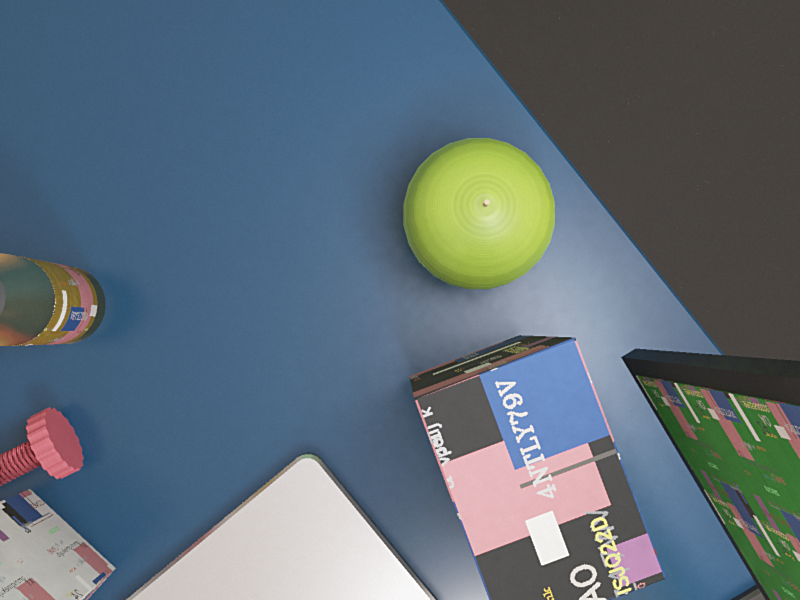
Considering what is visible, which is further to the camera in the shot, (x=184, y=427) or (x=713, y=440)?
(x=184, y=427)

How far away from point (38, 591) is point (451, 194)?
279mm

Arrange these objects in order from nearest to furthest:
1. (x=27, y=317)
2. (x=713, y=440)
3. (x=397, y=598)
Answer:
(x=713, y=440), (x=27, y=317), (x=397, y=598)

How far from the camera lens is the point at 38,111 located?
1.764ft

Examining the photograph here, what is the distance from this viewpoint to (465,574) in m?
0.529

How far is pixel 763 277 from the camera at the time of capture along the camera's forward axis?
1407mm

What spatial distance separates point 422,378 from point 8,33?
0.319 meters

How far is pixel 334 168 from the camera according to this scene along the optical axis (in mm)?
537

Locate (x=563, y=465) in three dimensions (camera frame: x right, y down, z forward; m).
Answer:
(0.064, 0.065, 0.362)

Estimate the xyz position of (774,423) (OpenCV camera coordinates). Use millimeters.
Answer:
(112, 37, 275)

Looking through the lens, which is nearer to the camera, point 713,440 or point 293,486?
point 713,440

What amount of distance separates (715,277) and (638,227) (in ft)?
0.458

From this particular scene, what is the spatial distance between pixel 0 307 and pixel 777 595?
0.363 meters

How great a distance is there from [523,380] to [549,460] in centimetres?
3.3

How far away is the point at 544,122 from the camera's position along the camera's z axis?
1415 mm

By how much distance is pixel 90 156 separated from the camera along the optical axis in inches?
21.14

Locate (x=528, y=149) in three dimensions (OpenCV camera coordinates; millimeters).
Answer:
(75, -88, 537)

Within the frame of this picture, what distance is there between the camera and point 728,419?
0.318 m

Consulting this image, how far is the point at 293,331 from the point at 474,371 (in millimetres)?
178

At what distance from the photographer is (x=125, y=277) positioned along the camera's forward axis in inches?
21.04

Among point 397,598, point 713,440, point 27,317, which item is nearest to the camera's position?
point 713,440

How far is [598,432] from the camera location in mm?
363

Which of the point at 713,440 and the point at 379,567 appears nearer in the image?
the point at 713,440
